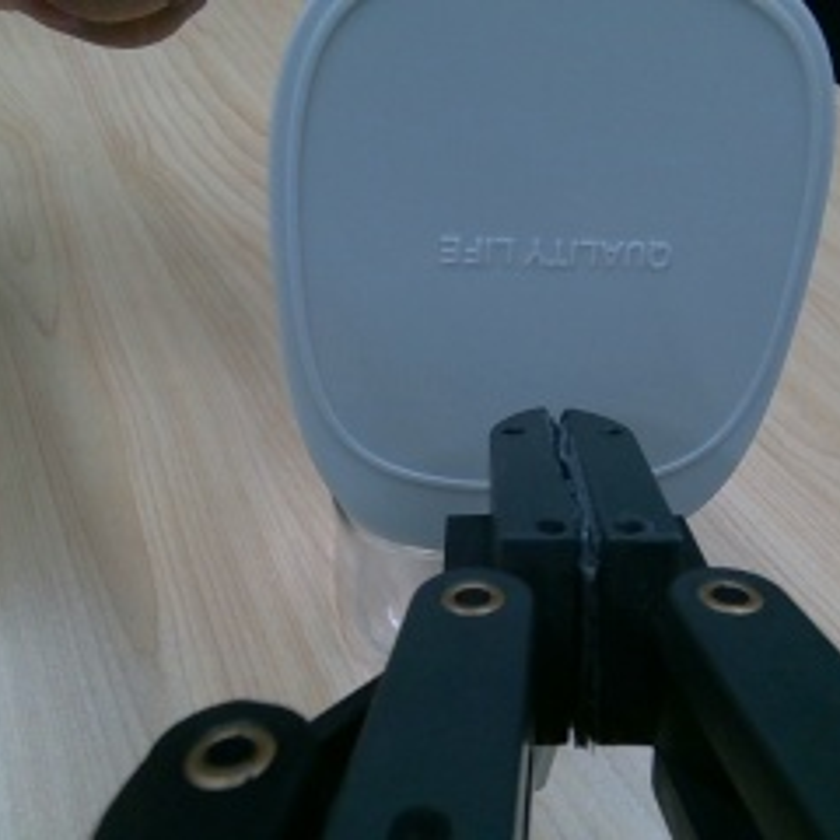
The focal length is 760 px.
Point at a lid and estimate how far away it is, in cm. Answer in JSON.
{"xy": [551, 159], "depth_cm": 9.6}
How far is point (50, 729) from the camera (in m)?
0.194
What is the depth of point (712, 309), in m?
0.115
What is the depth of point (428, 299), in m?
0.109
